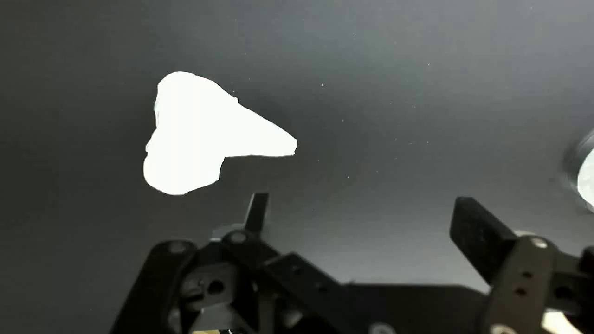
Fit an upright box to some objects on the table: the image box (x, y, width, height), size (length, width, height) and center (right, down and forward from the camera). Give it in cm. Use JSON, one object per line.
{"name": "white cloth", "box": [144, 72, 153, 123], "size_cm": [19.3, 18.8, 2.8], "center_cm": [-13.2, -1.9, 49.2]}

